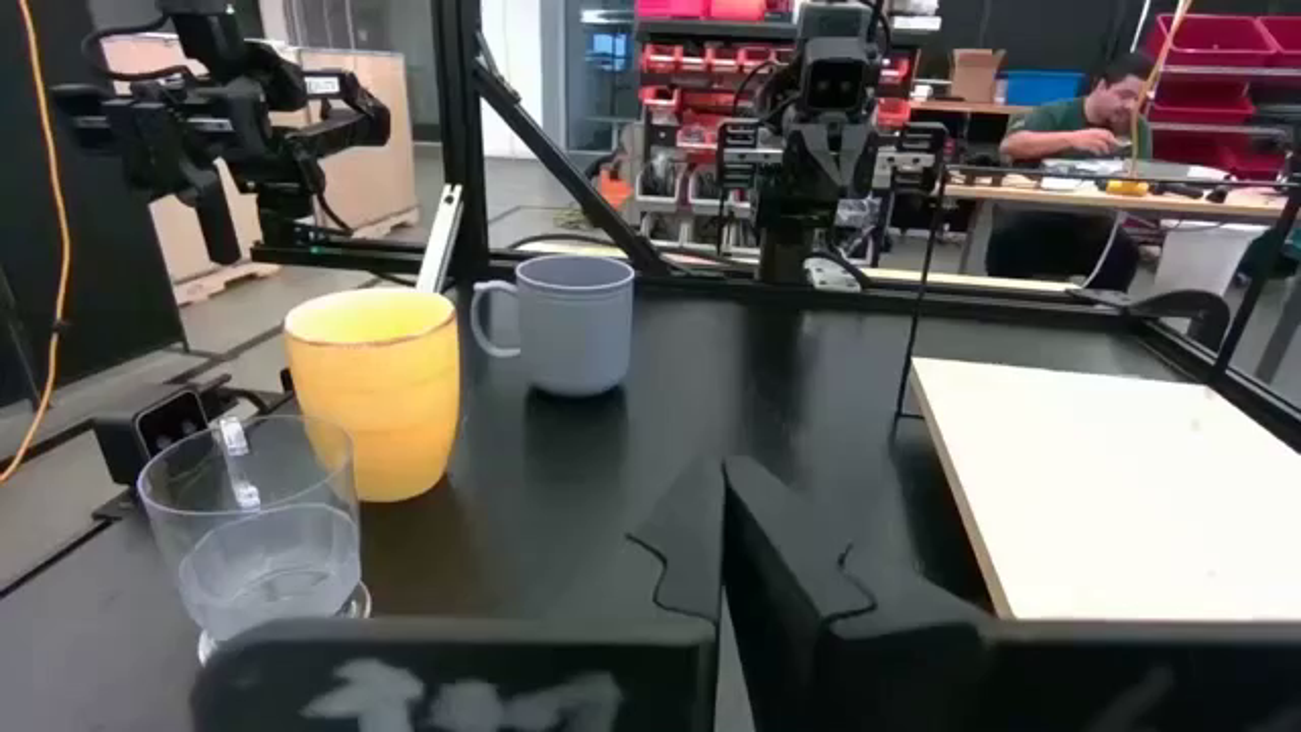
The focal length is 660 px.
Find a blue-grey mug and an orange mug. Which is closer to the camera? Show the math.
Blue-grey mug: pixel (572, 291), depth ≈ 44.6 cm
Orange mug: pixel (373, 346), depth ≈ 31.3 cm
Depths: 31.3 < 44.6
Answer: orange mug
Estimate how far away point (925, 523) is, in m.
0.37
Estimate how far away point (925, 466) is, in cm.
43.1
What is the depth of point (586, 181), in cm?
69.5
